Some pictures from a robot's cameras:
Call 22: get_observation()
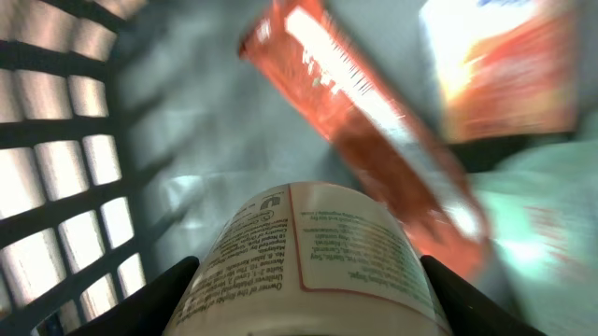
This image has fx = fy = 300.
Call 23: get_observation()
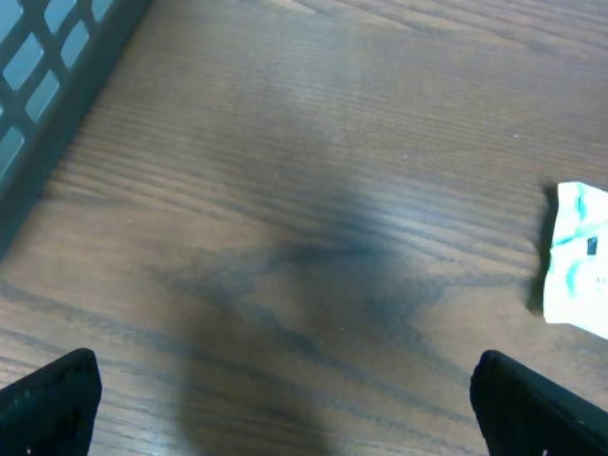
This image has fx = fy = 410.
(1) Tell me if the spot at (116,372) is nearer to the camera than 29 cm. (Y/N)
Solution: Y
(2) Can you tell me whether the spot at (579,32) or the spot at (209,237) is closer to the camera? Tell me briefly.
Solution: The spot at (209,237), it seems.
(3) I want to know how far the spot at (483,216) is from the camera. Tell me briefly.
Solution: Around 25.3 cm.
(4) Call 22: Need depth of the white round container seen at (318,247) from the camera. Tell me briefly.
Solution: Approximately 7.0 cm.
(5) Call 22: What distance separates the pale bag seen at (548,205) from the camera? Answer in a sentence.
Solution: I'd say 15.2 cm.
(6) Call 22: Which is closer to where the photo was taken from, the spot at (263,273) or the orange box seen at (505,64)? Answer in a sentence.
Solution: The spot at (263,273) is in front.
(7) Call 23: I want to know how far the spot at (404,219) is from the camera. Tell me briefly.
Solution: 24.7 cm from the camera.
